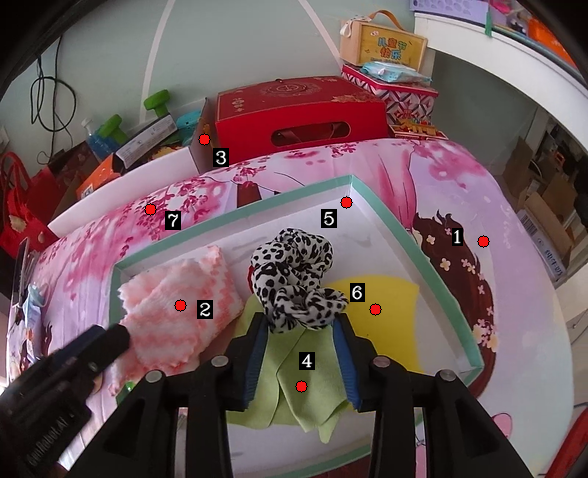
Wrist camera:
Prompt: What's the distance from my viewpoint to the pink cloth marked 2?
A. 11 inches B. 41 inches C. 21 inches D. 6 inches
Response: D. 6 inches

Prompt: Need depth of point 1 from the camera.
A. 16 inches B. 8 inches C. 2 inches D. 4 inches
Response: B. 8 inches

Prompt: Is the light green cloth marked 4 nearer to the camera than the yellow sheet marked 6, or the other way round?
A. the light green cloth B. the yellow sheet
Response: A. the light green cloth

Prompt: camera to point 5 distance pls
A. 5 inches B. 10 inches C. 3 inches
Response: B. 10 inches

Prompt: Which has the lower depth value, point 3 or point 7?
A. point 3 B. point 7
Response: B. point 7

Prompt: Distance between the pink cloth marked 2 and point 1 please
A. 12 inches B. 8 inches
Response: A. 12 inches

